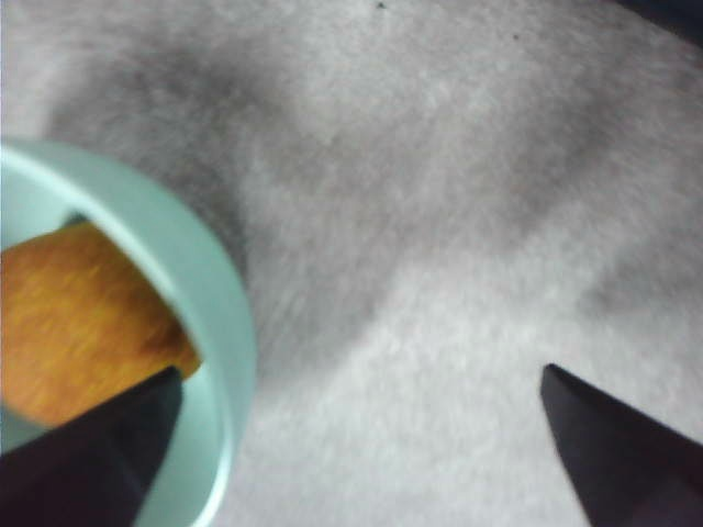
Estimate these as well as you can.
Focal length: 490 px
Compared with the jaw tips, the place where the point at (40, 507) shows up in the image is lower.
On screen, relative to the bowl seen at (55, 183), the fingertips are lower.
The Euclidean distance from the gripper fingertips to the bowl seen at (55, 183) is 8.0 centimetres.
